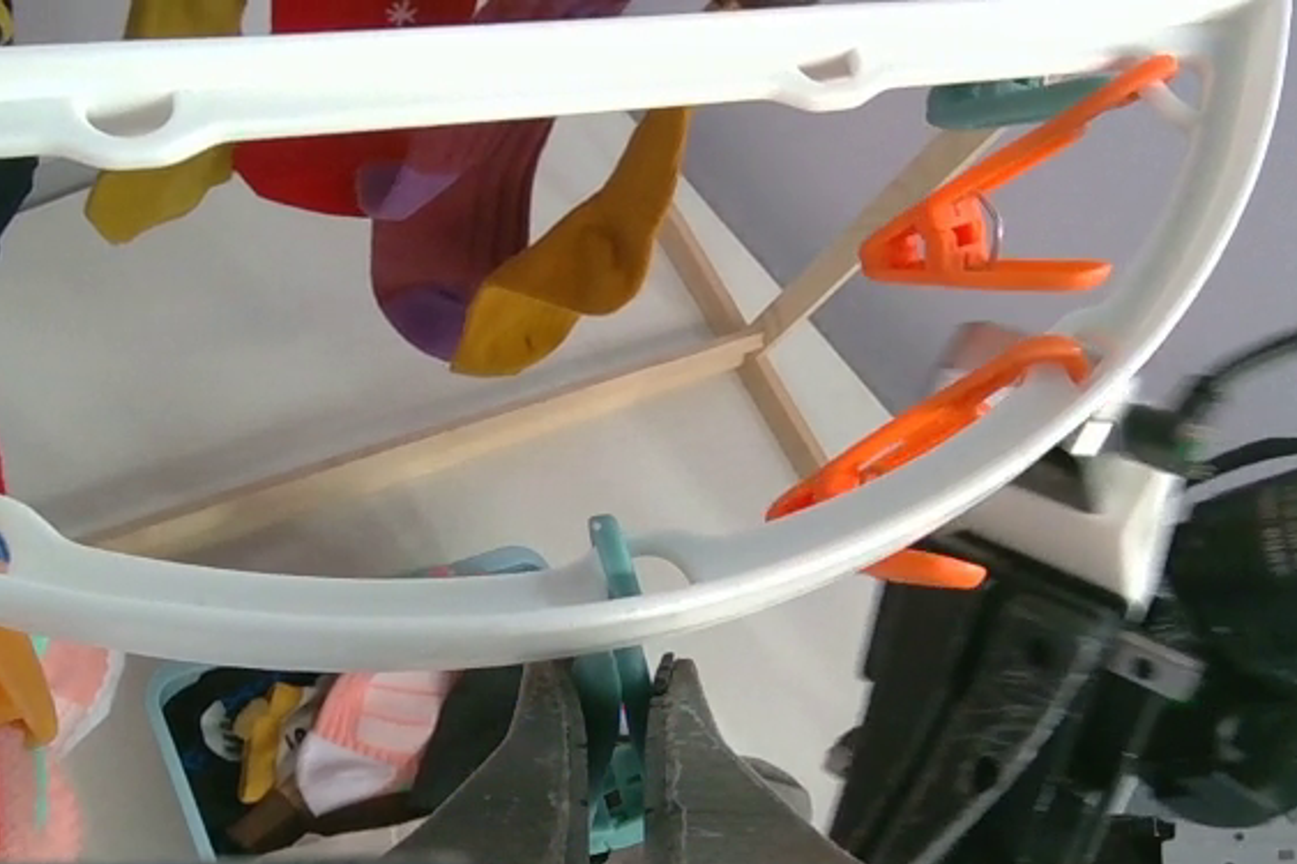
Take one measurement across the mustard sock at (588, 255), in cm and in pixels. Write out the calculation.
Actual span ≈ 4.1 cm
Opposite edges: (555, 224), (632, 298)
Apparent span = √((632 − 555)² + (298 − 224)²) = 107 px
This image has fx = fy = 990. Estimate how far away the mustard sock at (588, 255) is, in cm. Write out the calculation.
Depth = focal length × actual span / apparent span = 990 × 4.1 / 107 = 37.9 cm
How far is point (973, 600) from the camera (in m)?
0.247
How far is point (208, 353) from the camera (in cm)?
58.4
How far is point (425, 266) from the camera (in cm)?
43.7
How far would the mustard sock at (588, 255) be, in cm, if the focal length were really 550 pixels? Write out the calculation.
Depth = focal length × actual span / apparent span = 550 × 4.1 / 107 = 21.1 cm
